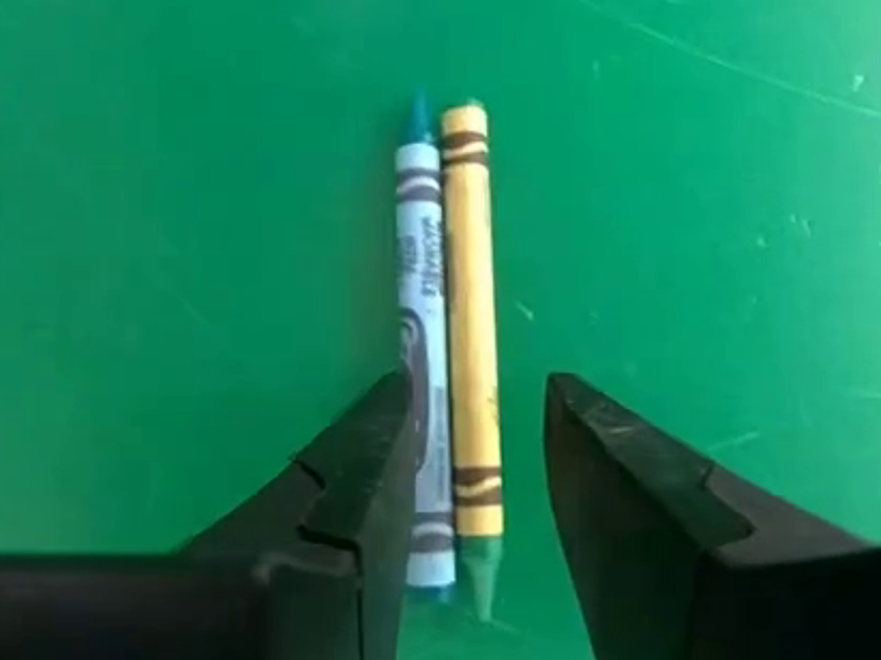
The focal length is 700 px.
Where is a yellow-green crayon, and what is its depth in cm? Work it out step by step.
Location: (479, 481)
Endpoints: (462, 106), (482, 618)
Apparent size = √((482 − 462)² + (618 − 106)²) = 512 px
Real size ≈ 9.1 cm
Depth = focal length × real size / apparent size = 700 × 9.1 / 512 = 12.4 cm
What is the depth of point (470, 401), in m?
0.12
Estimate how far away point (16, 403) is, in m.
0.12
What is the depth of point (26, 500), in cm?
12.0
